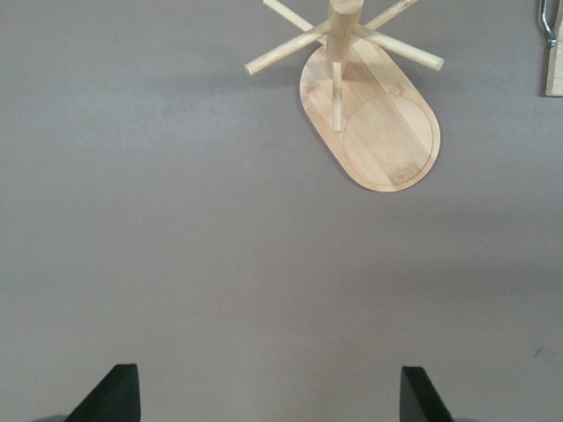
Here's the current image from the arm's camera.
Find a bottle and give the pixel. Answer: Bottle not visible.
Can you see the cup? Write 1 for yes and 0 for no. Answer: 0
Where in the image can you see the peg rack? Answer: (378, 116)
